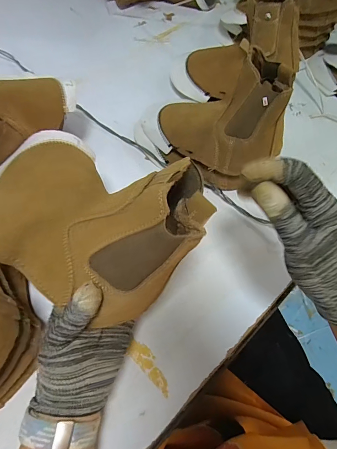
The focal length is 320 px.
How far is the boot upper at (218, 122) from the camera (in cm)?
48.5
